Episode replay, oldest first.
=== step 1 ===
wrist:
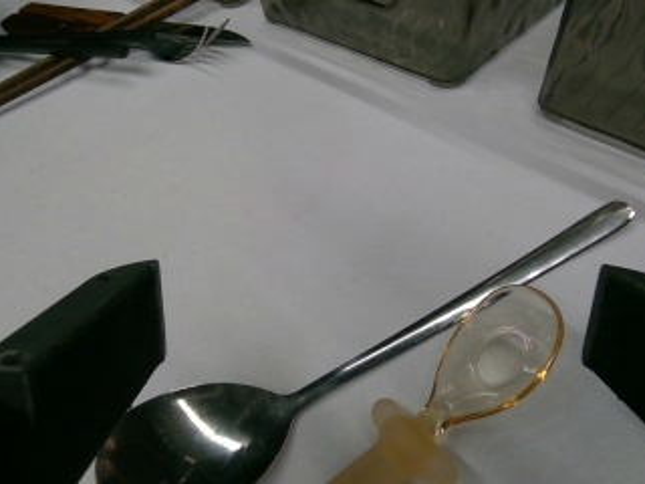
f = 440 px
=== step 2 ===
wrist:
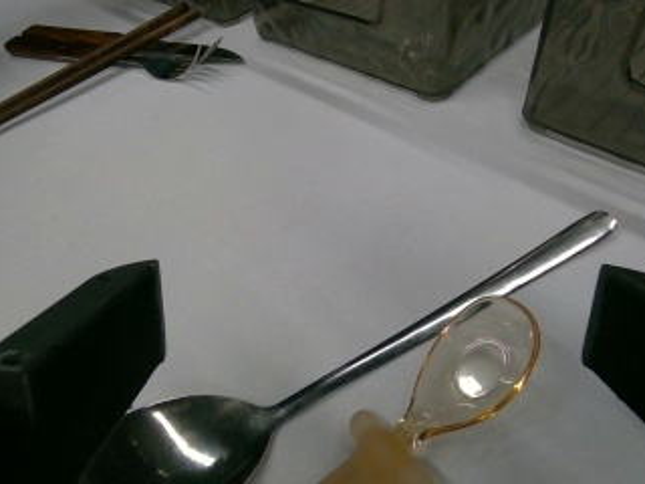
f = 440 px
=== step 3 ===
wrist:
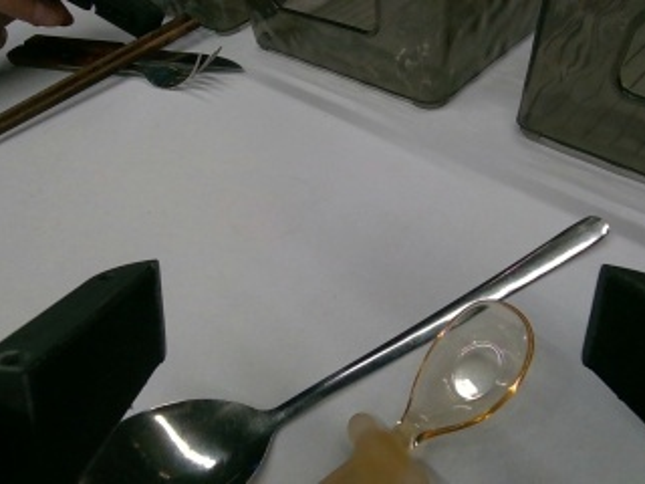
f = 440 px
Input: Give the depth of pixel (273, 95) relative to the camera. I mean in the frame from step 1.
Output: 23.1 cm or so.
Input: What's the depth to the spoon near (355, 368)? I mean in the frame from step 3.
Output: About 14.0 cm.
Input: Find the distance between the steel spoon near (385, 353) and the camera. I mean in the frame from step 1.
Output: I'd estimate 13.6 cm.
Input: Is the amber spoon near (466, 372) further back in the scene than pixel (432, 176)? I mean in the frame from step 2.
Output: No.
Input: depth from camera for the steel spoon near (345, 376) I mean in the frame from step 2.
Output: It's 13.6 cm away.
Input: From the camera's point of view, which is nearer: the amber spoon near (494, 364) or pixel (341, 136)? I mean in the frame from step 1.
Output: Going with the amber spoon near (494, 364).
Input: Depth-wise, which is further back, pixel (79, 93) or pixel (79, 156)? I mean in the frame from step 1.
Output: Pixel (79, 93), it's more distant.
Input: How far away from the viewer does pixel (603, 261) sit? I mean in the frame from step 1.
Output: Maybe 14.4 cm.
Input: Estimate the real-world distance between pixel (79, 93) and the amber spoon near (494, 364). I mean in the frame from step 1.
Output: Looks like 27.0 cm.
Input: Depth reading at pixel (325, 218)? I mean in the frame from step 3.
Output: Pixel (325, 218) sits about 18.4 cm away.
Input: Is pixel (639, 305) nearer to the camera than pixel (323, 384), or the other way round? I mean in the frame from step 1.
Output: Pixel (639, 305) is nearer the lens.
